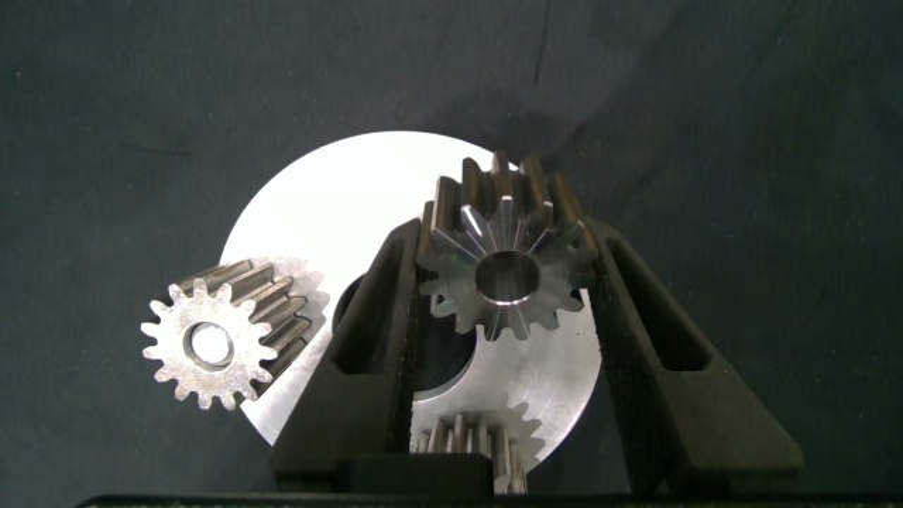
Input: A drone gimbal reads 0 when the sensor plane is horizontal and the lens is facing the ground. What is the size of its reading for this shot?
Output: 12°
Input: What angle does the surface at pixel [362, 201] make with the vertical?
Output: 87°
